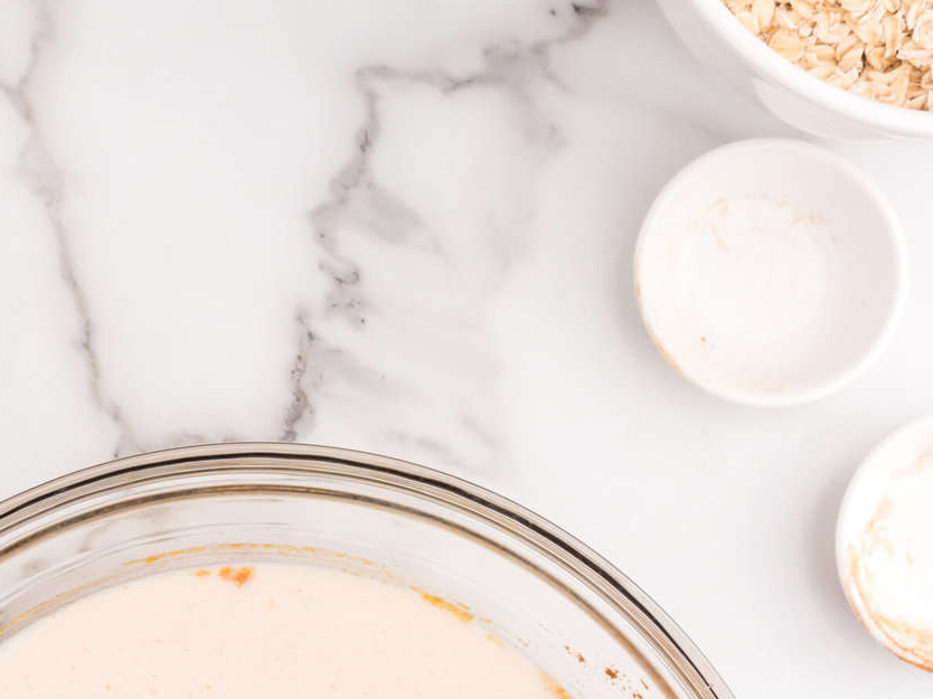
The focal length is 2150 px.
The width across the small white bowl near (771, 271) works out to 63 mm.
